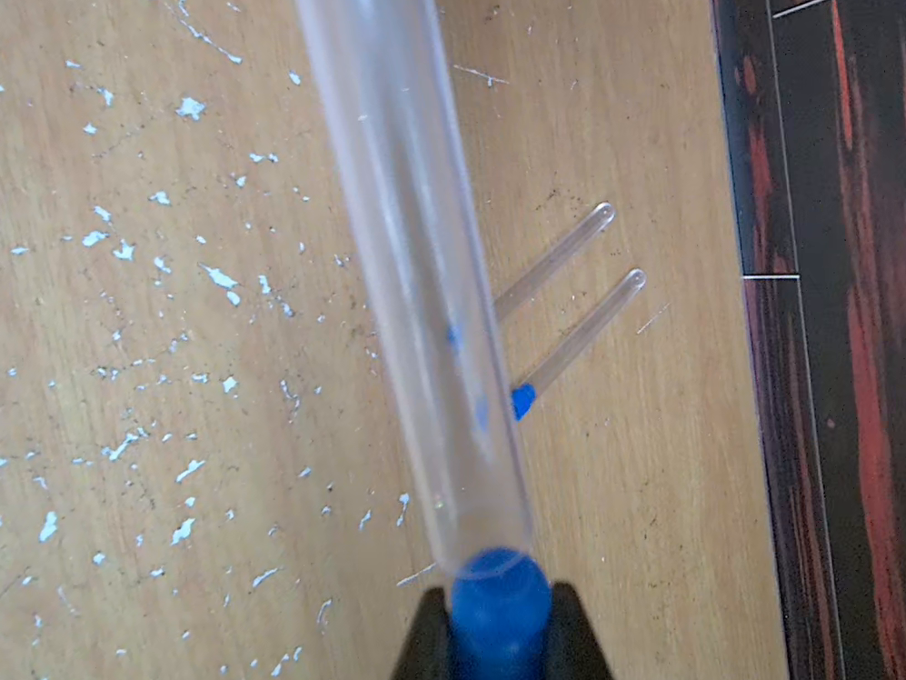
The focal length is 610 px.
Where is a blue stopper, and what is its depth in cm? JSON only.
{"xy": [502, 599], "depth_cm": 8.2}
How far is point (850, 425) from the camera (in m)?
0.559
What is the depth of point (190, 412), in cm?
27.5
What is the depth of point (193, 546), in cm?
27.4
